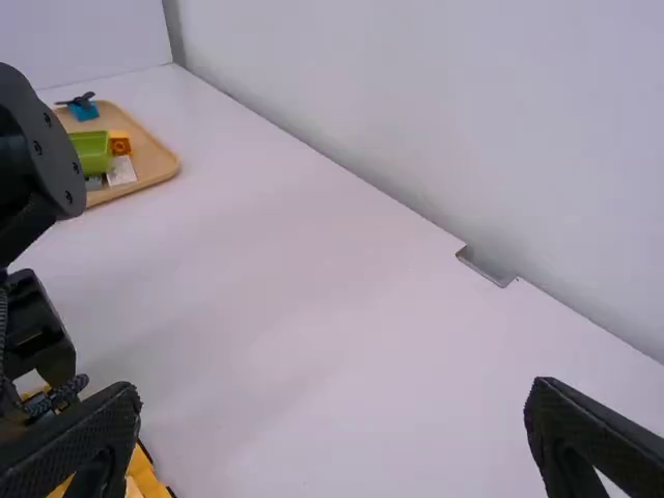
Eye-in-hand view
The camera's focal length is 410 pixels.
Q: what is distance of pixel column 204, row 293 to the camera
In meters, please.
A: 0.396 m
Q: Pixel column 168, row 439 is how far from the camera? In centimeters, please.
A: 29.3 cm
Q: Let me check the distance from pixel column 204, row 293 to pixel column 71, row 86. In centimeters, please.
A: 58.0 cm
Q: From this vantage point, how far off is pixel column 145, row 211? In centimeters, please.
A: 48.0 cm
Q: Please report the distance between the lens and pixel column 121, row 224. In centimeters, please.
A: 46.0 cm
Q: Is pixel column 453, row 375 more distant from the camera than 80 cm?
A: No
